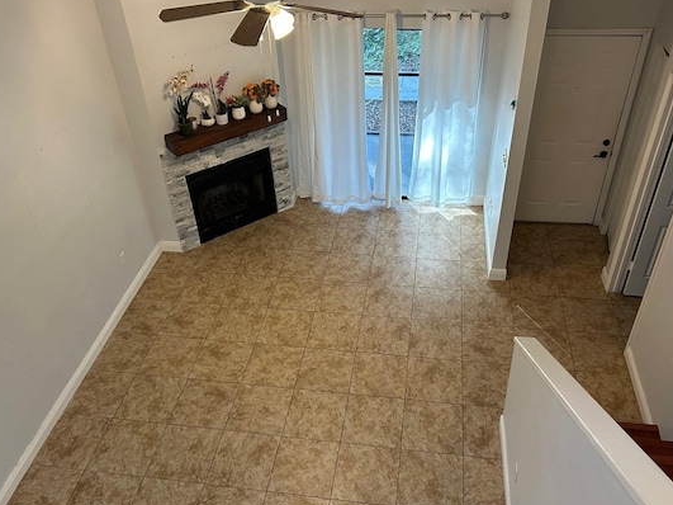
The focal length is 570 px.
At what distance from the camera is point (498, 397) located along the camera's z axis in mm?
4234

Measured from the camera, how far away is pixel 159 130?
202 inches

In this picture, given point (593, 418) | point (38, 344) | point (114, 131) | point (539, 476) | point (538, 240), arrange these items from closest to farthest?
point (593, 418), point (539, 476), point (38, 344), point (114, 131), point (538, 240)

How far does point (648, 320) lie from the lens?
404 centimetres

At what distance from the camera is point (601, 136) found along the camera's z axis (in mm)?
5528

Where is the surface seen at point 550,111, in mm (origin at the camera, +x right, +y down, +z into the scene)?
(2056, -1356, 5458)

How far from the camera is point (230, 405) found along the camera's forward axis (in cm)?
430

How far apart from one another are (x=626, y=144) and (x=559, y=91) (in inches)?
32.7

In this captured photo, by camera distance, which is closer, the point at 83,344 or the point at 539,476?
the point at 539,476

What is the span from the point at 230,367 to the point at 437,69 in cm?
337

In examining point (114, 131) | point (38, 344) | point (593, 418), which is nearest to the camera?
point (593, 418)

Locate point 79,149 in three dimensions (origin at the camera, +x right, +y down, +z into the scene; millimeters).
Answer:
(-1965, -790, 4429)

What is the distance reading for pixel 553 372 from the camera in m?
2.45

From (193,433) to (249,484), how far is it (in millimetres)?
600

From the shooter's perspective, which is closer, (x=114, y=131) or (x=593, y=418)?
(x=593, y=418)

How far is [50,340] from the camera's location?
4197 mm

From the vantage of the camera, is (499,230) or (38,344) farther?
(499,230)

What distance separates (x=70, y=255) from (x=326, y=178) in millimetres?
2886

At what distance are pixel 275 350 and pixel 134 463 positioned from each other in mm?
1333

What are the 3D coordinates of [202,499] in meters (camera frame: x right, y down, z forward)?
(-0.86, 1.58, 3.71)

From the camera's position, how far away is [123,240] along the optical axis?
16.9ft

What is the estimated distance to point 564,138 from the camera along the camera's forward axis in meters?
5.59

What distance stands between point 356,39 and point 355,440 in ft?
12.0
